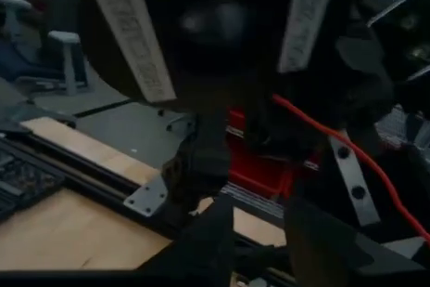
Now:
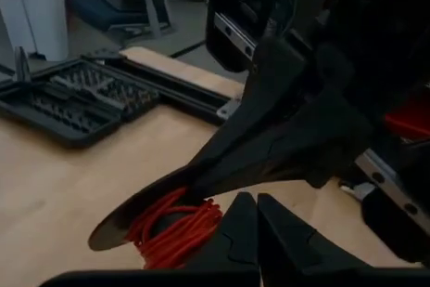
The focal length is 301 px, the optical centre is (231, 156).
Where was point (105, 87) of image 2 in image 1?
[0, 168]
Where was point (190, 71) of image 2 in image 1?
[101, 152]
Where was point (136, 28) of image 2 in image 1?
[49, 83]
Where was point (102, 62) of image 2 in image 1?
[1, 135]
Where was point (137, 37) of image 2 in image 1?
[48, 92]
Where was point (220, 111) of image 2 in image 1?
[127, 201]
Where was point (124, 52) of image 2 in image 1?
[30, 124]
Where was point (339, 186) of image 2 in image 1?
[236, 281]
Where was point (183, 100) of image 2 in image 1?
[90, 186]
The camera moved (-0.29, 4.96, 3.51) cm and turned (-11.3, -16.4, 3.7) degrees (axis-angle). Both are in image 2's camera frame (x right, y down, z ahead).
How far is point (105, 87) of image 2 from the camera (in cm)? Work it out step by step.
Match in image 1: (0, 168)
Lens distortion: small
With the camera's turn undone = (0, 168) rotated by (11.3, 16.4, -3.7) degrees = (113, 121)
Disparity in y = 121 − 87 = 34 px
Pixels from centre = 121 − 156 = -35 px
Depth = (focal length × move down − pixels from centre × move ahead) / disparity = (301 × 4.96 − (-35) × 3.51) / 34 = (1492.96 − (-122.85)) / 34 = 1615.81 / 34 = 47.5 cm
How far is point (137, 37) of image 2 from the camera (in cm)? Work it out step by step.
Match in image 1: (48, 92)
Lens distortion: small
With the camera's turn undone = (48, 92) rotated by (11.3, 16.4, -3.7) degrees = (139, 47)
Disparity in y = 47 − 37 = 10 px
Pixels from centre = 47 − 156 = -109 px
Depth = (focal length × move down − pixels from centre × move ahead) / disparity = (301 × 4.96 − (-109) × 3.51) / 10 = (1492.96 − (-382.59)) / 10 = 1875.55 / 10 = 187.6 cm
